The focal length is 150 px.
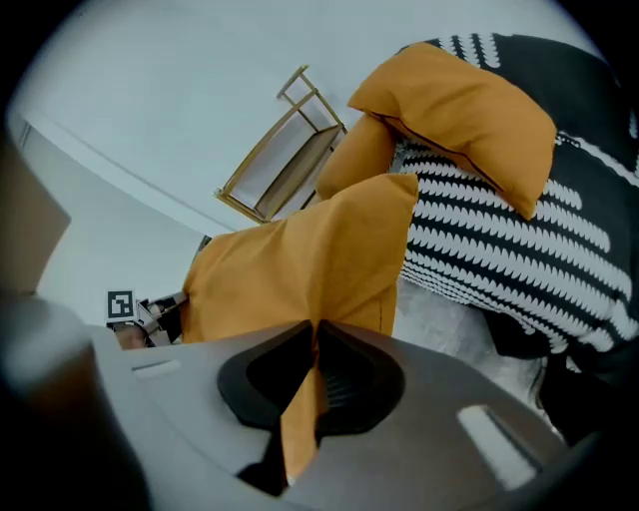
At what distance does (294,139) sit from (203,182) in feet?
1.948

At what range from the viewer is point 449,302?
465mm

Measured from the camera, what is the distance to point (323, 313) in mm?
111

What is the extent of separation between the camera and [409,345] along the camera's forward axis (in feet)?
0.217

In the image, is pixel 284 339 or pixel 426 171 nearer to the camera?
pixel 284 339

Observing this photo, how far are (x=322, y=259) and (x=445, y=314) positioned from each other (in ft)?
2.096

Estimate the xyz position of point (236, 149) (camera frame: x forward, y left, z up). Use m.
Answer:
(0.675, 0.459, 0.567)

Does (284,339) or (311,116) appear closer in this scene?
(284,339)

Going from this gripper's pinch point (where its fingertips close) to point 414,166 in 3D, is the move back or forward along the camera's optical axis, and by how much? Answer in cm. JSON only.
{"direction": "forward", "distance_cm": 25.2}

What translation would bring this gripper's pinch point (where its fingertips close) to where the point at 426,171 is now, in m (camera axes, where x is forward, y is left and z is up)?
(0.222, -0.294, 0.271)

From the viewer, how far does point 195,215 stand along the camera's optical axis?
26.54 inches

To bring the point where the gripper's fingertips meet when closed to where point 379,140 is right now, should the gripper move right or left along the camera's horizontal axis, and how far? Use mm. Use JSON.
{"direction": "right", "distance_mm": 173}

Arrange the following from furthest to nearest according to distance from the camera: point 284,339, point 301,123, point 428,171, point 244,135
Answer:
point 301,123
point 244,135
point 428,171
point 284,339

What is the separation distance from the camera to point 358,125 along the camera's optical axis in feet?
1.187

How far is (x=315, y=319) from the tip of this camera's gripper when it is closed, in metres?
0.005

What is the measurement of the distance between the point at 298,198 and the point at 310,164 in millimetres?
355

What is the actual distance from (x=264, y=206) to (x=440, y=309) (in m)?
0.978

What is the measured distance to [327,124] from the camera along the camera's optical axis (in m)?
0.787

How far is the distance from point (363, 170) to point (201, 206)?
83.4 centimetres

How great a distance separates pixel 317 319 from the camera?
0.109 meters

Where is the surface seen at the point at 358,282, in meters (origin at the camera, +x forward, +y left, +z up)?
(0.117, -0.031, -0.024)

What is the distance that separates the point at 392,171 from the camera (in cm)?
39.9

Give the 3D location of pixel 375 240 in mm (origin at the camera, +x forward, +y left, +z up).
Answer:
(120, -46, 10)

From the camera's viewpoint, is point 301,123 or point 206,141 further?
point 301,123

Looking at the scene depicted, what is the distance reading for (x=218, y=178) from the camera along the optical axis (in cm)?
68.6

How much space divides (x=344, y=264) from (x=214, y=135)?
3.163ft

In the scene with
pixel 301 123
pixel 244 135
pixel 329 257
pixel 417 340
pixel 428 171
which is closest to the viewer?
pixel 329 257
